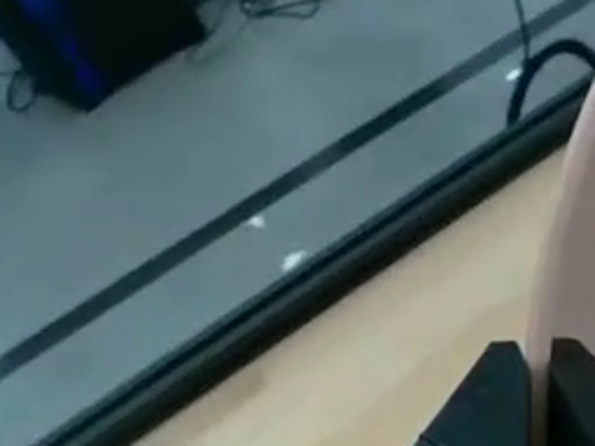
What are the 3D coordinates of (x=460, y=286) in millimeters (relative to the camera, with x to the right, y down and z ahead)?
(83, 32, 378)

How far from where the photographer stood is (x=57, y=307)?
200.8 centimetres

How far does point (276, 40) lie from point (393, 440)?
230.0 cm

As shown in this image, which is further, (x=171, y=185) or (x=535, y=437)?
(x=171, y=185)

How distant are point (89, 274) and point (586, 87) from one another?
177.9 cm

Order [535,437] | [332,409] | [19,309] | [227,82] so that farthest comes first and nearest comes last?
1. [227,82]
2. [19,309]
3. [332,409]
4. [535,437]

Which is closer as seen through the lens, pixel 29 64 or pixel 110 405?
pixel 110 405

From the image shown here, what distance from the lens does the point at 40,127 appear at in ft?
8.72

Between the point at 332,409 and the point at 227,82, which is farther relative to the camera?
the point at 227,82

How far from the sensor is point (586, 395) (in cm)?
7.9

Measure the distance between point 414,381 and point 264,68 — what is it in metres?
2.17

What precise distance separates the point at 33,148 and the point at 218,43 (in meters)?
0.66

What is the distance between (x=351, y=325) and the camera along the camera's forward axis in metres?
0.39

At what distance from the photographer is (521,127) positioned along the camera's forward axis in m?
0.42

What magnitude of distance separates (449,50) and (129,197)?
0.99 m

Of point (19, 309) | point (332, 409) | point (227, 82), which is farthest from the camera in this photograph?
point (227, 82)

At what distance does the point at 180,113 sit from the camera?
2428 mm

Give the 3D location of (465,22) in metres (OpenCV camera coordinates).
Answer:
(0.504, -0.601, 2.236)

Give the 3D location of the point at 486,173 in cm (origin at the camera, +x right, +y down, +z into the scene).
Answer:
(10.4, -2.7, 40.8)

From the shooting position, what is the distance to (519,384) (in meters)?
0.09

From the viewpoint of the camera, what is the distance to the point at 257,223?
194.6cm

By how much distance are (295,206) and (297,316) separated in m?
1.55

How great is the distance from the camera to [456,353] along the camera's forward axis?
35.1 centimetres
